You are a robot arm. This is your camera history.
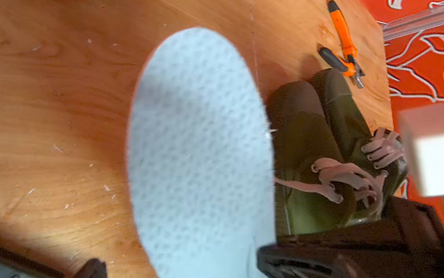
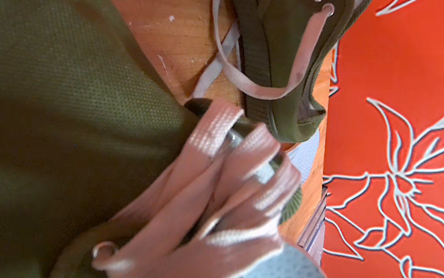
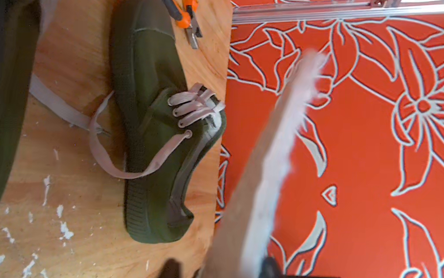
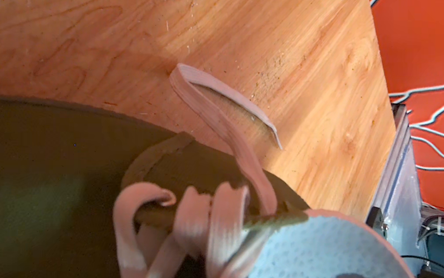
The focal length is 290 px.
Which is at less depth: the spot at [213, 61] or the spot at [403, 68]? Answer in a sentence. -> Looking at the spot at [213, 61] and the spot at [403, 68], the camera sits closer to the spot at [213, 61].
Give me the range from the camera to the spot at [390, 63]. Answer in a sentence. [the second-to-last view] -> Seen from the camera, the spot at [390, 63] lies at a depth of 70.9 centimeters.
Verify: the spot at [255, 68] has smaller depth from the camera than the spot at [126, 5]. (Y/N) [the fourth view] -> N
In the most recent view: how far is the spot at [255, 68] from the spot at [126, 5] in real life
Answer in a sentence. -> The segment joining the spot at [126, 5] and the spot at [255, 68] has a length of 11.6 centimeters.
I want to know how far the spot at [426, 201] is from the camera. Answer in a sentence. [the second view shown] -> The scene depth at the spot at [426, 201] is 62.3 centimeters.
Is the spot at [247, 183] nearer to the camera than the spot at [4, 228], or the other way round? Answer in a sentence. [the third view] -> Of the spot at [4, 228] and the spot at [247, 183], the one in front from the camera's view is the spot at [247, 183].
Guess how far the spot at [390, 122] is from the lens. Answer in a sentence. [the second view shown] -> Seen from the camera, the spot at [390, 122] lies at a depth of 61.9 centimeters.
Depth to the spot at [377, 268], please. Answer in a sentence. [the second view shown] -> Relative to the camera, the spot at [377, 268] sits at a depth of 71.5 centimeters.
